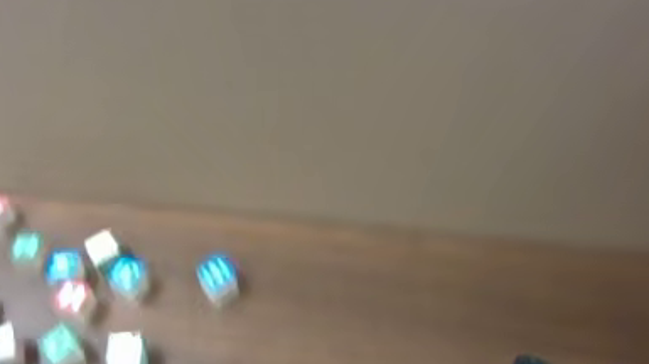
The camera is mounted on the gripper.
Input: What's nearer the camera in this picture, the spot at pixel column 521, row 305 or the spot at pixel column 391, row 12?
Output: Going with the spot at pixel column 391, row 12.
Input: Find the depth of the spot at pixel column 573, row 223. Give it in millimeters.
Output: That's 612 mm.
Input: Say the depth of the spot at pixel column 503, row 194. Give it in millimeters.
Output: Maybe 592 mm.
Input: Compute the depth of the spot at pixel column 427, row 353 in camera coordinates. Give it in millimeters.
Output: The depth is 533 mm.
